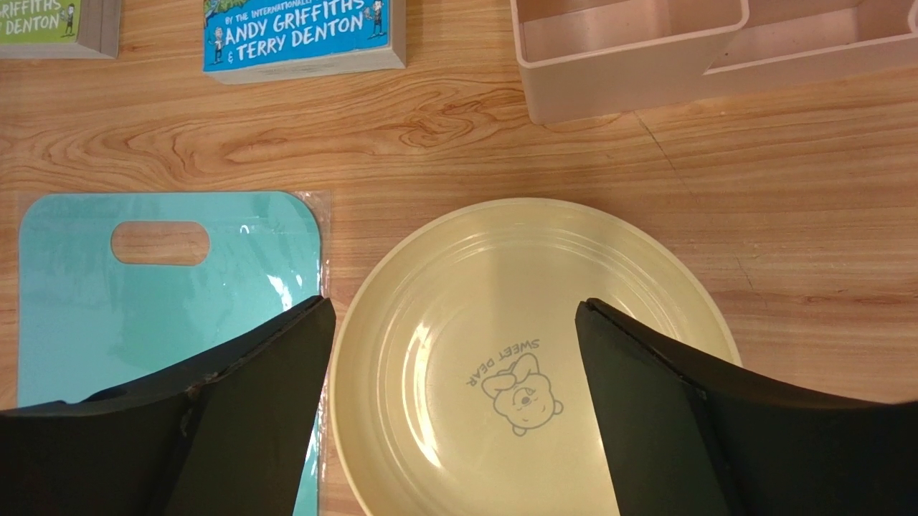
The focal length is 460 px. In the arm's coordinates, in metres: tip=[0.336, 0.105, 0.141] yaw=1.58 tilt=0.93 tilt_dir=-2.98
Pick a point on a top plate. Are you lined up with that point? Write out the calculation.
Top plate: at (518, 269)
Where the gripper would land if it went straight down: (496, 293)
Error right in the image ≈ 0.012 m
Error up in the image ≈ 0.013 m
Image right, in the arm's axes = (cos(yaw), sin(yaw)) = (cos(1.58), sin(1.58)) = (-0.009, 1.000)
Image up, in the arm's axes = (-sin(yaw), cos(yaw)) = (-1.000, -0.009)
Move = error right · image right + error up · image up = 0.012 · (-0.009, 1.000) + 0.013 · (-1.000, -0.009) = (-0.013, 0.012) m
Target = tip + move = (0.336, 0.105) + (-0.013, 0.012) = (0.323, 0.117) m
Length of the move = √((-0.013)² + 0.012²) = 0.018 m
Lined up (within 0.02 m)? 0.018 < 0.02, so yes
